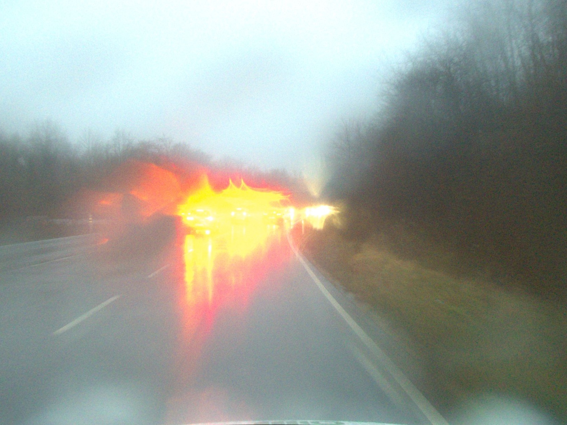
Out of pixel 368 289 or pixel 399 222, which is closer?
pixel 368 289

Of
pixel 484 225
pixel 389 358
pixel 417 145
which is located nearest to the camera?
pixel 389 358

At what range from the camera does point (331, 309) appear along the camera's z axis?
9753 millimetres

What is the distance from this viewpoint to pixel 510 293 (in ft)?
45.3

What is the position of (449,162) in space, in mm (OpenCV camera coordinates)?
(6325, -1808, 21986)

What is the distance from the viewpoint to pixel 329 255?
21138mm

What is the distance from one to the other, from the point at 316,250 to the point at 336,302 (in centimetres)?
1397

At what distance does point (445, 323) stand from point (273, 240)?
3850cm

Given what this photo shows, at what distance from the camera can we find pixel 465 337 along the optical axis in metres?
7.60

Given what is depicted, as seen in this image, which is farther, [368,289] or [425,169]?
[425,169]

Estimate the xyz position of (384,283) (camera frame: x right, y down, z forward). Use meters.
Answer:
(2.37, 1.58, 13.49)

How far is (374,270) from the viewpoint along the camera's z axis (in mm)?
15422

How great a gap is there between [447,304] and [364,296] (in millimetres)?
1568

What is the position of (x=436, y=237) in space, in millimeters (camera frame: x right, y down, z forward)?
(5984, 930, 22626)

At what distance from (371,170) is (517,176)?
18.1 meters

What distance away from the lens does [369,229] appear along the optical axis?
116 feet

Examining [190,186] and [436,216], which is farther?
[190,186]

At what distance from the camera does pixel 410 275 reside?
14.6 metres

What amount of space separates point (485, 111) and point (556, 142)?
263 inches

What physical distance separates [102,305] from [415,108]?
19.9 meters

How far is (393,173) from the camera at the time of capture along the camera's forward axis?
29.9m

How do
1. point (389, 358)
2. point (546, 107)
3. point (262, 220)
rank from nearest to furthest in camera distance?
point (389, 358) < point (546, 107) < point (262, 220)

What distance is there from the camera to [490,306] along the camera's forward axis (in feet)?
35.0
